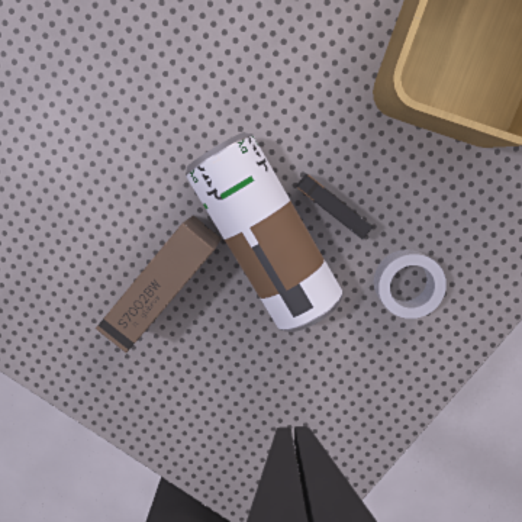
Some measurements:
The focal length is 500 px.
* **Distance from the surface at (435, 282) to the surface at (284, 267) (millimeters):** 116 mm
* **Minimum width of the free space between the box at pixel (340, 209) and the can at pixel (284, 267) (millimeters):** 8 mm
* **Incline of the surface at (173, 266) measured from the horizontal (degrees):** 0°
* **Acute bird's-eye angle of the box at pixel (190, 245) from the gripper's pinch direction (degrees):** 48°
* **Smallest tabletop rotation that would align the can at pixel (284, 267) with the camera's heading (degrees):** 35°
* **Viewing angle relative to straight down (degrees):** 11°
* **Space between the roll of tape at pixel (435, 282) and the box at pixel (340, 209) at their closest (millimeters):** 27 mm
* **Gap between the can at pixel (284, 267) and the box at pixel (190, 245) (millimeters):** 6 mm
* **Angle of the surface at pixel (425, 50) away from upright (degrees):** 90°
